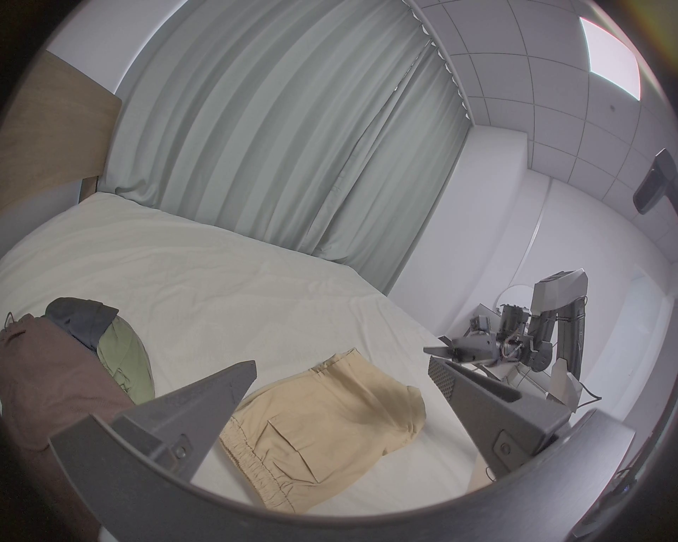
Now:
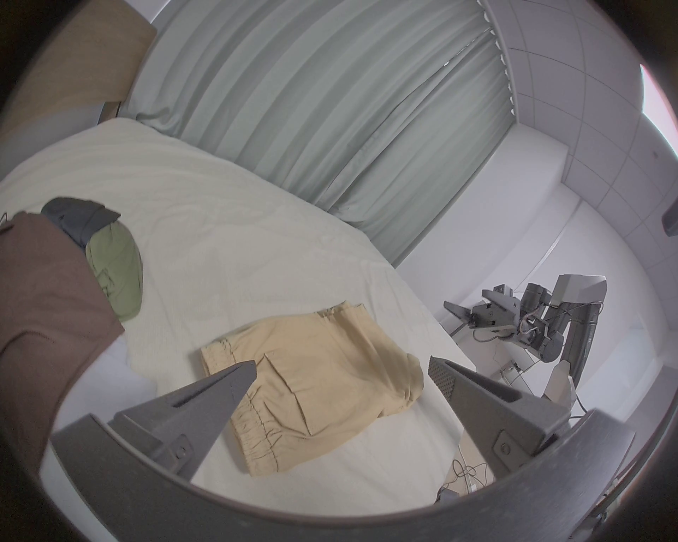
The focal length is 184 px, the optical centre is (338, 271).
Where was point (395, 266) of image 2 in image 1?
[386, 293]
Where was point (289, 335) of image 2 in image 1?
[287, 398]
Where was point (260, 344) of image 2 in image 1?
[262, 413]
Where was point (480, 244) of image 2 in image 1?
[464, 251]
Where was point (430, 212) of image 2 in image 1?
[411, 232]
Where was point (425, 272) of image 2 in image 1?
[418, 290]
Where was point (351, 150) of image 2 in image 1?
[322, 193]
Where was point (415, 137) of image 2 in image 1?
[381, 167]
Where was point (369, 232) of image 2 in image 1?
[355, 265]
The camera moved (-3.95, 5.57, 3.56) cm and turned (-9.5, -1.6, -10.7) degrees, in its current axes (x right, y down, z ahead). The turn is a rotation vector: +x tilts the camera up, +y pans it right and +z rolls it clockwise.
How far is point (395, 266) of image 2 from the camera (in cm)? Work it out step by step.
Match in image 1: (386, 293)
Lens distortion: small
Corrected for the turn = (386, 293) rotated by (9.5, 1.6, 10.7) degrees = (389, 272)
Shift in x = 389 - 395 = -6 px, too small to triangulate
Estimated depth: about 227.2 cm
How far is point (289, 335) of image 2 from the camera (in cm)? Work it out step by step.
Match in image 1: (287, 398)
Lens distortion: too large to triangulate
Estimated depth: about 27.7 cm
